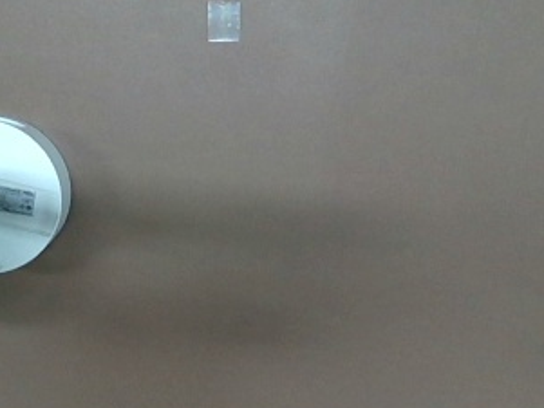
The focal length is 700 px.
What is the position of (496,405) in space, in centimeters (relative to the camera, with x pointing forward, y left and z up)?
(60.7, -18.7, -17.0)

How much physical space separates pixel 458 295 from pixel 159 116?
0.28 meters

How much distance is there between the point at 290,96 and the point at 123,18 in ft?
0.46

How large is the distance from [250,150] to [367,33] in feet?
0.41

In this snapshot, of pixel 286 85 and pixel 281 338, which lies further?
pixel 281 338

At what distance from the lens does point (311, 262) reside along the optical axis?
1.866 ft

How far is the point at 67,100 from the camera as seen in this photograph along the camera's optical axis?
526mm

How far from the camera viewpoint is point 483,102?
559mm

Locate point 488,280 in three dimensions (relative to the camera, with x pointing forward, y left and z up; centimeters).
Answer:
(58.6, -17.4, -6.2)

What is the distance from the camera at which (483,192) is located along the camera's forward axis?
0.57m

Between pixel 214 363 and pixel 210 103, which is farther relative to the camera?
pixel 214 363

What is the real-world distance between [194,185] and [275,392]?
18.8 centimetres

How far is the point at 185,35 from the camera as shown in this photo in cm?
52.6

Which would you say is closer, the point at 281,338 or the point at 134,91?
the point at 134,91

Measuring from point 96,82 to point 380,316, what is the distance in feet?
0.97

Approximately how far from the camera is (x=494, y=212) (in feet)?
1.89

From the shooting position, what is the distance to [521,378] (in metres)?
0.60

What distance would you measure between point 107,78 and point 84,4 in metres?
0.06

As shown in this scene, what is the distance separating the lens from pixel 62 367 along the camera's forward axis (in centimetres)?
56.4

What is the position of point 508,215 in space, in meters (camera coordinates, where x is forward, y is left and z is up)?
(0.578, -0.187, -0.009)

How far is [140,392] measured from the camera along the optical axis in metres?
0.57
